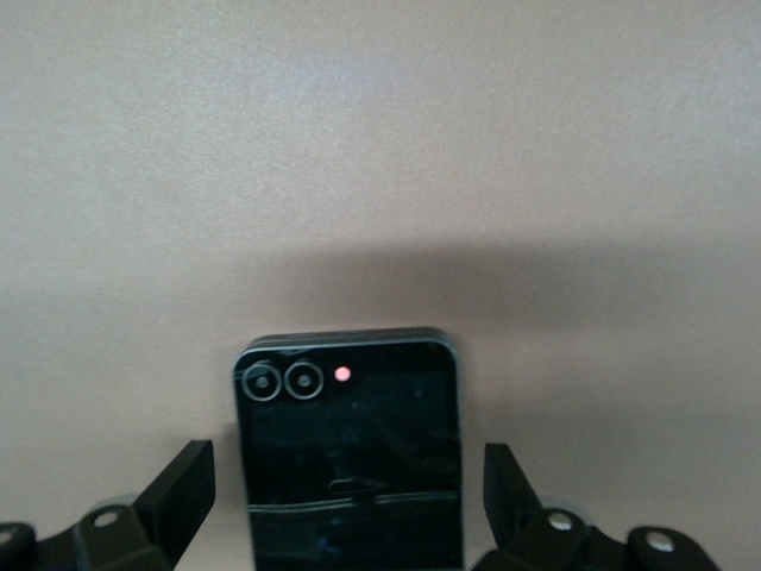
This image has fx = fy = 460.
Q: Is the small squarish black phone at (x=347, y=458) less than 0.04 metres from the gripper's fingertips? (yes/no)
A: yes
